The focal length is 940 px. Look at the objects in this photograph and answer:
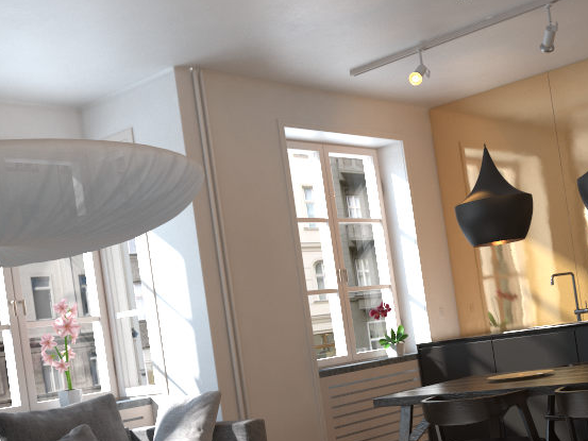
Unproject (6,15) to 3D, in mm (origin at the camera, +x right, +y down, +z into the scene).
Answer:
(-1385, -981, 4640)

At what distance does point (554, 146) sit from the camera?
286 inches

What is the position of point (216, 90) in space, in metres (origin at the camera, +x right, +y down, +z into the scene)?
(-0.49, -0.81, 6.06)

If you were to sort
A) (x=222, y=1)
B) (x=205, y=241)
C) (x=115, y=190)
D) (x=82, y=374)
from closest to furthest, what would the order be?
(x=115, y=190) < (x=222, y=1) < (x=205, y=241) < (x=82, y=374)

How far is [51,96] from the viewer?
6040 mm

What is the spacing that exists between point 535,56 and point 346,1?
2203 mm

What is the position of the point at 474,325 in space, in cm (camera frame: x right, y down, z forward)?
(147, 86, 766)

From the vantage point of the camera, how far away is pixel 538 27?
6.15 metres

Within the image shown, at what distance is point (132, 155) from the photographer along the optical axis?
2.60 m

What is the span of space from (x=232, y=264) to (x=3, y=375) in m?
48.9

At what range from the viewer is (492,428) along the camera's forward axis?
561 cm

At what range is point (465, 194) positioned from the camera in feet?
25.4

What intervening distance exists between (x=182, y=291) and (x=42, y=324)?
3.04ft

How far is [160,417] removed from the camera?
514 centimetres

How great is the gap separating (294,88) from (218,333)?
76.1 inches

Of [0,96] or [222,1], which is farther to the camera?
[0,96]

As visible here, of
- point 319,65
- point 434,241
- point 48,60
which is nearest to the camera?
point 48,60

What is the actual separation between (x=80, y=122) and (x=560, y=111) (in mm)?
3535

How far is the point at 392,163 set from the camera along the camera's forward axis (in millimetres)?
7634

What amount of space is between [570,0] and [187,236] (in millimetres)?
2643

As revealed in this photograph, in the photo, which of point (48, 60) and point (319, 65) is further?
point (319, 65)

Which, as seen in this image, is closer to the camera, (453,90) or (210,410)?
(210,410)

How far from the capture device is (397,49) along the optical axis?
6.17 meters
